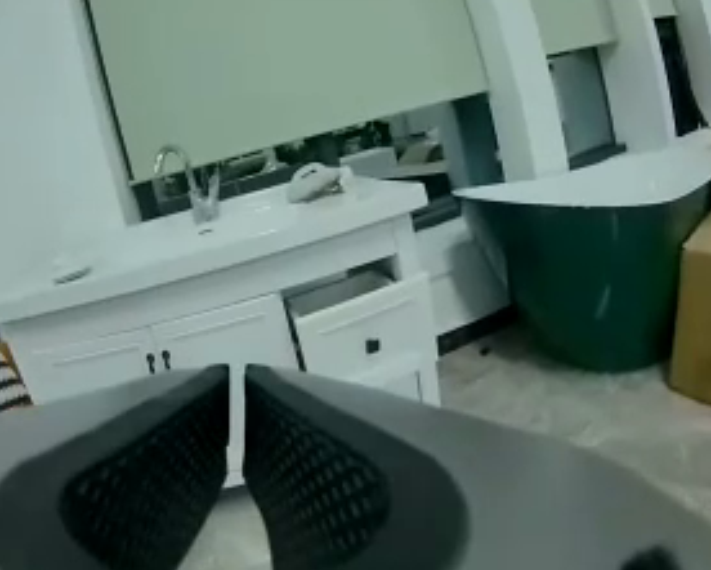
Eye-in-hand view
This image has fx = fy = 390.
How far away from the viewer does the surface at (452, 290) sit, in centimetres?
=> About 159.6 cm.
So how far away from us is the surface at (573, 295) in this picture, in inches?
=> About 47.9 in.
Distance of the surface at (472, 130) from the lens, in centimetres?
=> About 202.2 cm.
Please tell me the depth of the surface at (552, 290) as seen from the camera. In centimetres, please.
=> About 126.4 cm.
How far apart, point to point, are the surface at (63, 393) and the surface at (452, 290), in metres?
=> About 1.352 m.
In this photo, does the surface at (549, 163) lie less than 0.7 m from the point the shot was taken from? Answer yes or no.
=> No.
